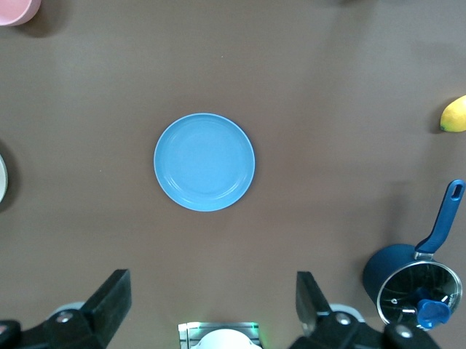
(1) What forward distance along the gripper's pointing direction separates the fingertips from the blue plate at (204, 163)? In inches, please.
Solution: 16.3 inches
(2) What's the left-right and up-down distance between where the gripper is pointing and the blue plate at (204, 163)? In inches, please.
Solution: left 1.8 inches and up 1.5 inches
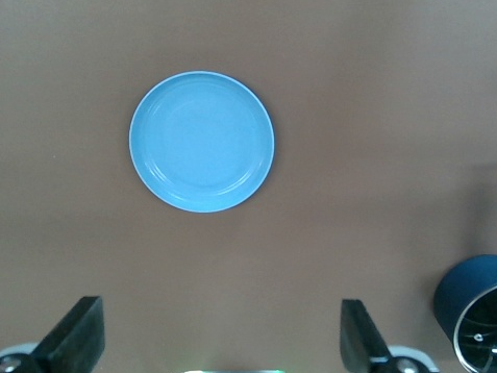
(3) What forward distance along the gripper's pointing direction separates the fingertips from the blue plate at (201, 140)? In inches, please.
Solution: 16.2 inches
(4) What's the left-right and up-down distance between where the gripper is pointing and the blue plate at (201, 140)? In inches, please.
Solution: left 2.2 inches and up 1.7 inches
